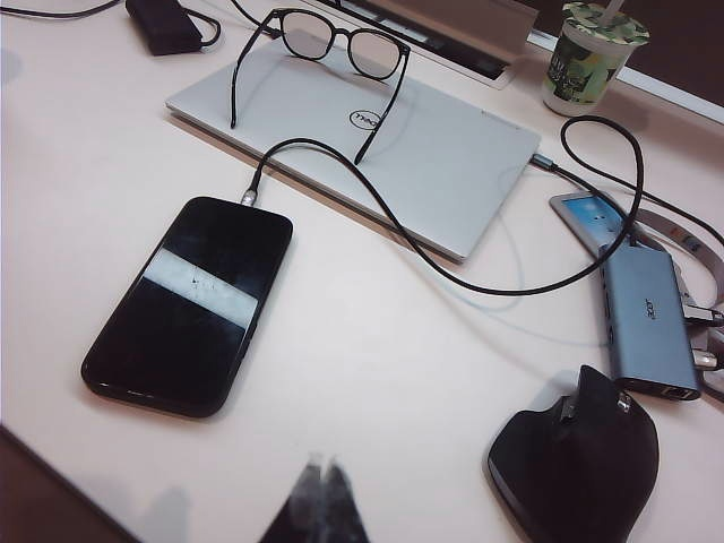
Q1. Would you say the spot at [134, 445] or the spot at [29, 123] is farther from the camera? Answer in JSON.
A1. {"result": "spot at [29, 123]"}

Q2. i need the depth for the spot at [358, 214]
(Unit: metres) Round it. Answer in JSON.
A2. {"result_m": 0.42}

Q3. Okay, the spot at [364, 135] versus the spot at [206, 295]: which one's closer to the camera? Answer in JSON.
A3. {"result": "spot at [206, 295]"}

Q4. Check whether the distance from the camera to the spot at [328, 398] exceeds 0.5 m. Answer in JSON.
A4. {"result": false}

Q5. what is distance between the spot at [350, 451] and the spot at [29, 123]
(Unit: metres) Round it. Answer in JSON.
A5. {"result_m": 0.37}

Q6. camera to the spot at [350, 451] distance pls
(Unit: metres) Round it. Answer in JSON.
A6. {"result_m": 0.29}

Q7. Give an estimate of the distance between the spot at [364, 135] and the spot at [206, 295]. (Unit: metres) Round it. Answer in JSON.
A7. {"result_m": 0.22}

